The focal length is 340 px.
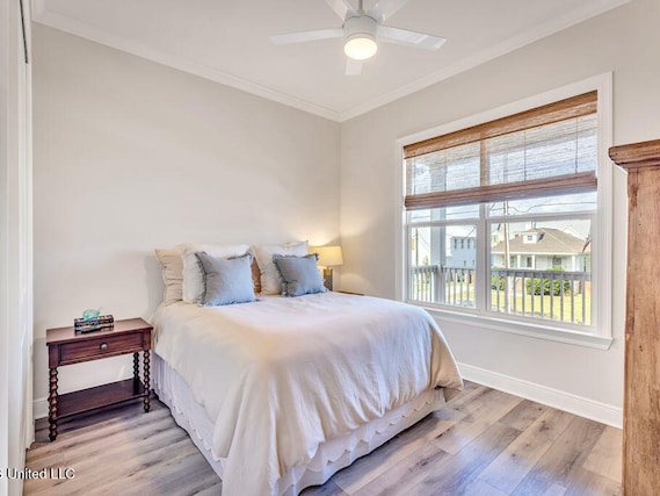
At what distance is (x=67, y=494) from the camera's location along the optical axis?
1.67m

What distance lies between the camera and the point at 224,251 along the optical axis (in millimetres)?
2917

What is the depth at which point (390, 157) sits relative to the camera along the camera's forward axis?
12.0 feet

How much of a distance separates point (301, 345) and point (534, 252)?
2089 millimetres

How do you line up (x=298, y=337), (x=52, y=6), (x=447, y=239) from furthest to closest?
(x=447, y=239), (x=52, y=6), (x=298, y=337)

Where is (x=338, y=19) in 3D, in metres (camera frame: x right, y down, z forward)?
(0.06, -1.68, 2.46)

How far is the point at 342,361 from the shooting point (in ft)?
5.69

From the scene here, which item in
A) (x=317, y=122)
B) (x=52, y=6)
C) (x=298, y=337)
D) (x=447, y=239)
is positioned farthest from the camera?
(x=317, y=122)

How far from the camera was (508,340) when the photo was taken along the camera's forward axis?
8.94ft

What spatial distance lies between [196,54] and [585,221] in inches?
134

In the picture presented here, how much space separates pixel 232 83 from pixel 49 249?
2127 mm

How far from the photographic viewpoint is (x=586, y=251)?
2371 millimetres

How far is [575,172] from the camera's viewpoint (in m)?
2.38

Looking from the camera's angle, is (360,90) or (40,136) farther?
(360,90)

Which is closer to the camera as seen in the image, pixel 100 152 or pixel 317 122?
pixel 100 152

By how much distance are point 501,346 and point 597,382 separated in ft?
2.19

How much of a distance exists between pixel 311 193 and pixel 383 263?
119 centimetres

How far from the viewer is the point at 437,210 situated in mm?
3327

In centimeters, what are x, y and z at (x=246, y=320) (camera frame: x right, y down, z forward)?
(-49, 43, 202)

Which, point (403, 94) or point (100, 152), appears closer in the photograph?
point (100, 152)

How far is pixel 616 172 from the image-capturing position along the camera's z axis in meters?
2.14

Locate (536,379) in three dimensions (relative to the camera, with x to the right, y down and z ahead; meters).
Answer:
(1.61, 1.02, 2.55)

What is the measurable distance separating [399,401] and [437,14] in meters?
2.61
